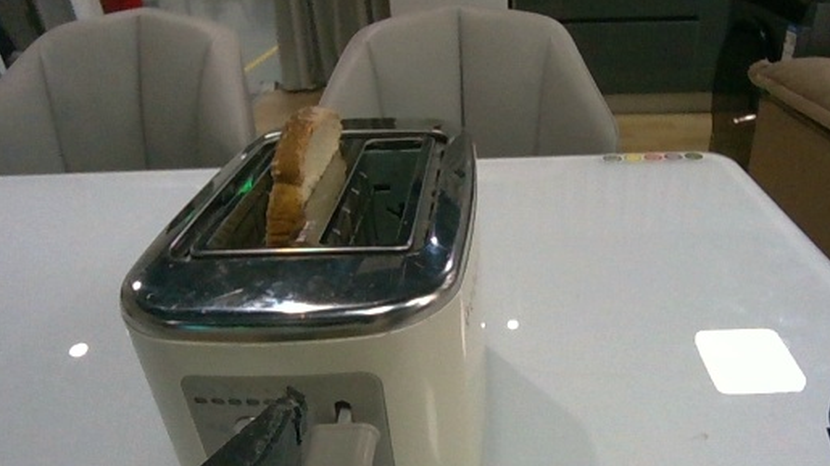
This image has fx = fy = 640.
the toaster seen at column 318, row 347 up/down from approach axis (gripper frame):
0.087 m down.
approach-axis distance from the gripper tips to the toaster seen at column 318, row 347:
0.123 m.
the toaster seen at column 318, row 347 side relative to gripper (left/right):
Left.
